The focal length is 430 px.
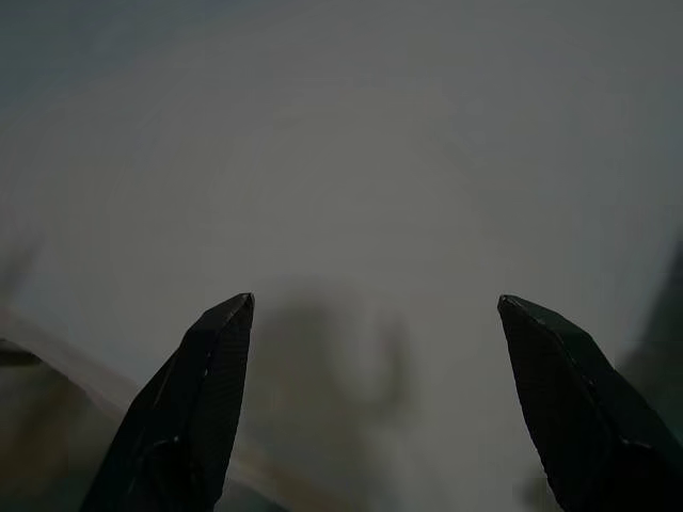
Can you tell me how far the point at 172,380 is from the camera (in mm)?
75

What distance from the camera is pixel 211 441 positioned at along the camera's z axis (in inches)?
2.97

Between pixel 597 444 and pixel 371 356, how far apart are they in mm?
180

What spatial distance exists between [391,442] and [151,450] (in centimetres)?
18.0

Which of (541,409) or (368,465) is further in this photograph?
(368,465)

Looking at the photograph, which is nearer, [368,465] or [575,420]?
[575,420]

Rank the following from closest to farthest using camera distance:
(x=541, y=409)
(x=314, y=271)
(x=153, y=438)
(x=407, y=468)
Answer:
1. (x=153, y=438)
2. (x=541, y=409)
3. (x=407, y=468)
4. (x=314, y=271)

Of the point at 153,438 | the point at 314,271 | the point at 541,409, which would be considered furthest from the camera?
the point at 314,271

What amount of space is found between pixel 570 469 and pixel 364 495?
0.159m

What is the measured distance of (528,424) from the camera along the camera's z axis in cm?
9.3

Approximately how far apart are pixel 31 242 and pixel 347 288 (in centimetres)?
22.5

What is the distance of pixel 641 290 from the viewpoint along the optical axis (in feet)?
0.843

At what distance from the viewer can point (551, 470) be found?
0.083 m

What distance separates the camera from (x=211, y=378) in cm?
7.8

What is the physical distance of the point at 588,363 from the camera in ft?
0.255

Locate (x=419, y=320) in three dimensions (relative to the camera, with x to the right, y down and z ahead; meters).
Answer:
(0.046, 0.042, 0.252)

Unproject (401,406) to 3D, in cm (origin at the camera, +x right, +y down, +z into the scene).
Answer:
(3.2, 8.3, 22.9)

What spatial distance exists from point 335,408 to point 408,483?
51mm

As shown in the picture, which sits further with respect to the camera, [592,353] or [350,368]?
[350,368]

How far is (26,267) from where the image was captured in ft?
0.960

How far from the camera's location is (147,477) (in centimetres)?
6.2

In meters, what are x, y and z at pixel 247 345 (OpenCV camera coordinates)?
(-0.022, 0.023, 0.103)

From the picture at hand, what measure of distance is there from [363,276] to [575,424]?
0.198 meters
